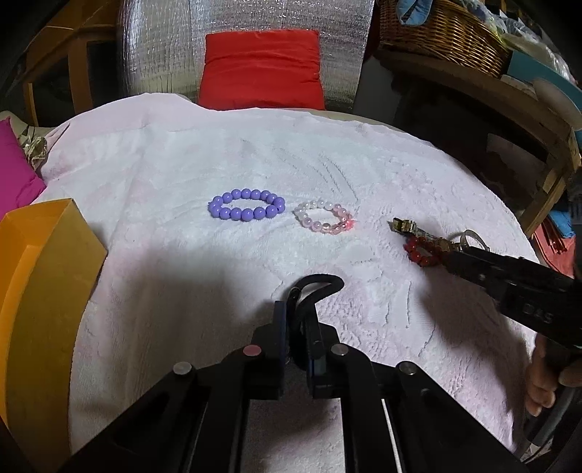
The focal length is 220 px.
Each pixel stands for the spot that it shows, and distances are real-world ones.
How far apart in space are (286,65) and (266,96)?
0.151m

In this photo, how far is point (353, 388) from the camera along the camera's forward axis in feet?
0.193

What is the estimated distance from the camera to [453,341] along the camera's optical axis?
0.123 m

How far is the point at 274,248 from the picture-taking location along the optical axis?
0.522 ft

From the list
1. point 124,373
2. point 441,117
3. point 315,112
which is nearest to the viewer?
point 124,373

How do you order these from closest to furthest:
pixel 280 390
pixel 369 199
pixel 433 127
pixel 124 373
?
pixel 280 390
pixel 124 373
pixel 369 199
pixel 433 127

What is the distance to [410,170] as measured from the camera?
285 millimetres

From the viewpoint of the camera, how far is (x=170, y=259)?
146 millimetres

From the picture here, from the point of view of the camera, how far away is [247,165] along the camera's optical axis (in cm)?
24.0

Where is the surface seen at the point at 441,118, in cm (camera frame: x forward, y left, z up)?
(64.0, -61.9, 54.1)

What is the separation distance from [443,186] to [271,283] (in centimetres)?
30.7

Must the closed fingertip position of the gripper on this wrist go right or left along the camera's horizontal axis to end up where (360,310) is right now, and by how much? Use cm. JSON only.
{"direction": "right", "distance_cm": 4.6}

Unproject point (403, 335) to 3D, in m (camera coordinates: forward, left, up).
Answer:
(0.126, -0.074, -0.056)

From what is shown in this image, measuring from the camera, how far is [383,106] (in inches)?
31.48

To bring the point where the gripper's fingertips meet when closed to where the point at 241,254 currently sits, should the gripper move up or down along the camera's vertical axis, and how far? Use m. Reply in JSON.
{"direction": "up", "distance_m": 0.032}

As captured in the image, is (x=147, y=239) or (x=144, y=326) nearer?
(x=144, y=326)

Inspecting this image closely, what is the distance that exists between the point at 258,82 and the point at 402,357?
0.725 m

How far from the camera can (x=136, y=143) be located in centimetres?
30.6

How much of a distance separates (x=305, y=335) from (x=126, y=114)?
0.578m

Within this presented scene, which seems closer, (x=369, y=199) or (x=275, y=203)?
(x=275, y=203)

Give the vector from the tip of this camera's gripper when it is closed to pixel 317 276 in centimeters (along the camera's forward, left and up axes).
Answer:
(1.3, -1.8, 1.8)

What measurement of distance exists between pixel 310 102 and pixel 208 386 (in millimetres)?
734

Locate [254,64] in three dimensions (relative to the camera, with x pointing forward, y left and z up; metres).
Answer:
(0.517, 0.112, 0.581)

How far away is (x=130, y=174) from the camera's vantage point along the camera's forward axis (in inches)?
9.01

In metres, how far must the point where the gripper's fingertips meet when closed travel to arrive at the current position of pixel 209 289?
0.052

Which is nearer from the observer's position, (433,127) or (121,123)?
(121,123)

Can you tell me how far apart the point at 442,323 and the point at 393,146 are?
328mm
